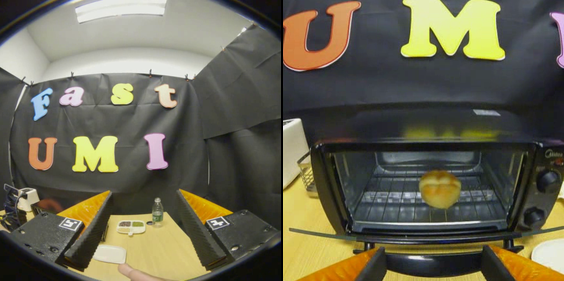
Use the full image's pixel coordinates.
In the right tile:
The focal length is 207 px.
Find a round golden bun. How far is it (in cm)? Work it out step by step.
Position in the image: (439, 188)
Opposite edges: (418, 185), (459, 193)
Size in the image = sqrt((459 - 418)^2 + (193 - 185)^2) = 42 px
True size: about 6.3 cm
Depth = focal length * true size / size in the image = 207 * 6.3 / 42 = 31.0 cm
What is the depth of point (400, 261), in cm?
13.8
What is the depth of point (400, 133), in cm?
24.1
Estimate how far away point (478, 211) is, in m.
0.318
